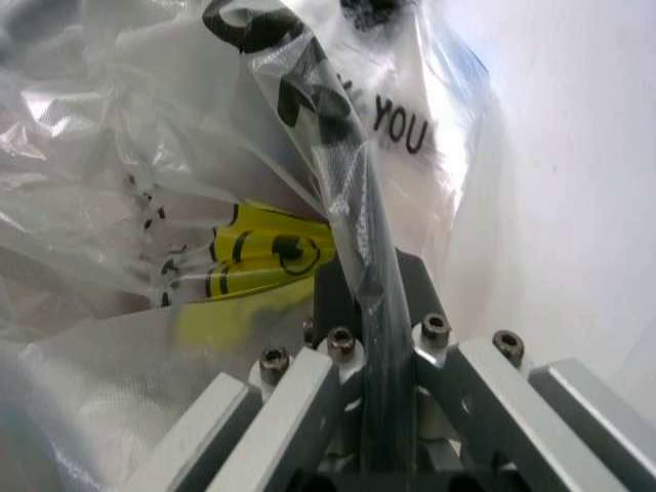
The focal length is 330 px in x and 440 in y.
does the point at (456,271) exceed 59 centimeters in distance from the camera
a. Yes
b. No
b. No

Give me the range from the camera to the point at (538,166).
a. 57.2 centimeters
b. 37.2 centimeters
b. 37.2 centimeters

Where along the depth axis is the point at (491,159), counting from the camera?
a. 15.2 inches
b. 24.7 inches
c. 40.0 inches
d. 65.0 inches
a. 15.2 inches

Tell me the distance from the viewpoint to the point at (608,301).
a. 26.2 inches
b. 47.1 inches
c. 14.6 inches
c. 14.6 inches

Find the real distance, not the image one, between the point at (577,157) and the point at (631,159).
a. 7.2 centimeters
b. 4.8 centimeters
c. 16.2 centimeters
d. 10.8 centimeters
b. 4.8 centimeters

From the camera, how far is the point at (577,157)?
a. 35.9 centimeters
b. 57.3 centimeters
a. 35.9 centimeters

